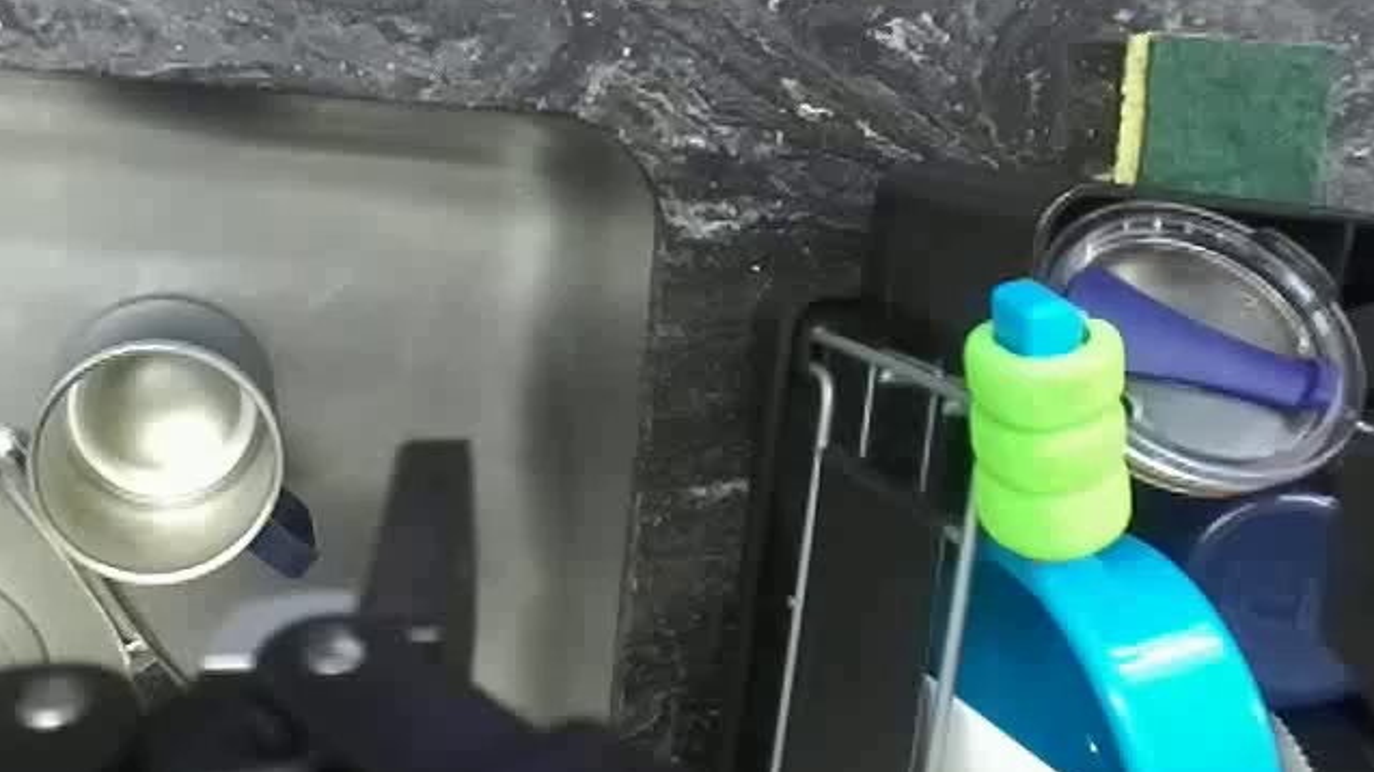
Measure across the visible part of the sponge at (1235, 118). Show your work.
Actual size ~ 8.2 cm
Opposite edges: (1122, 109), (1337, 127)
Size in pixels = sqrt((1337 - 1122)**2 + (127 - 109)**2) = 216 px
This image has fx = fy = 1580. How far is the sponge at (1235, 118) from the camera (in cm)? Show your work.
Depth = focal length * actual size / size in pixels = 1580 * 8.2 / 216 = 60.0 cm
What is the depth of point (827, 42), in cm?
54.3
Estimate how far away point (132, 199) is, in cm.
64.0
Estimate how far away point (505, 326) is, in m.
0.687
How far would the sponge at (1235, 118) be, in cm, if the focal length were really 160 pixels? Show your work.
Depth = focal length * actual size / size in pixels = 160 * 8.2 / 216 = 6.1 cm
